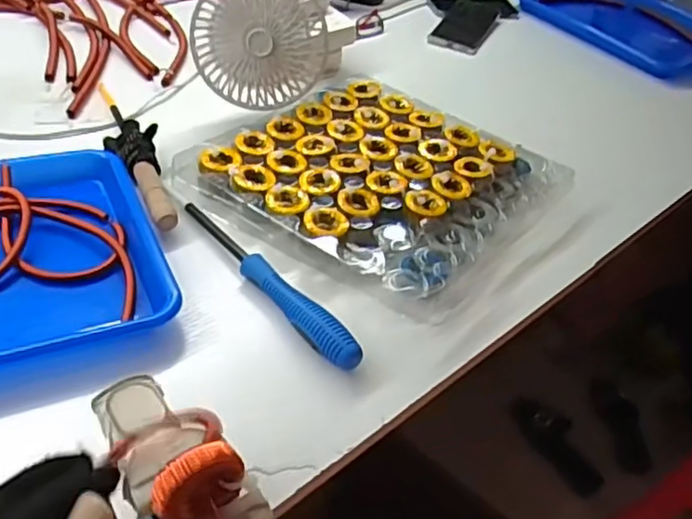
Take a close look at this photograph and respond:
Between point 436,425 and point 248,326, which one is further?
point 436,425

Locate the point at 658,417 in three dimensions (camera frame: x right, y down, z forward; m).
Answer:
(0.627, 0.317, 1.343)

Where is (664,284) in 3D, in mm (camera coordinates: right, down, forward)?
(589, 46, 1237)

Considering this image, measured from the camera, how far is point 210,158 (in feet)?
2.113

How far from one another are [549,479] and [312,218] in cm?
104.5

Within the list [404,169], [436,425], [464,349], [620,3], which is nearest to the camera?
[464,349]

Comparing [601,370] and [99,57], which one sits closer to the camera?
[99,57]

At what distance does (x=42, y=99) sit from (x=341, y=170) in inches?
14.99

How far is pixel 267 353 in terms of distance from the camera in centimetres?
53.0

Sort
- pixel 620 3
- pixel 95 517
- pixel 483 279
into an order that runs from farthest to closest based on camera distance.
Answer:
pixel 620 3
pixel 483 279
pixel 95 517

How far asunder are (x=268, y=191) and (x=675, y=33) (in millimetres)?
855

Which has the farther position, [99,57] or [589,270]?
[99,57]

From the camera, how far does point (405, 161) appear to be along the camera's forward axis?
67.9 centimetres

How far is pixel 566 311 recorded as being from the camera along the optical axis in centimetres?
144.1

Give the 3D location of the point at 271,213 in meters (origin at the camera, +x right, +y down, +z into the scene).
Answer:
(-0.066, -0.041, 0.589)

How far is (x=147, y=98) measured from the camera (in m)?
0.784

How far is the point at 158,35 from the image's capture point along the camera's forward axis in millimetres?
917

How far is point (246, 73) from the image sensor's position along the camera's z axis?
0.743 m

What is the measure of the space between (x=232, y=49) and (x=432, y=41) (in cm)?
38.6

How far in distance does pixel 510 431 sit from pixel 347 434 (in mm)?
1045

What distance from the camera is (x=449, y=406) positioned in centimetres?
148.7

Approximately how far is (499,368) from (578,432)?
204 millimetres

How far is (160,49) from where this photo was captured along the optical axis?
880 mm
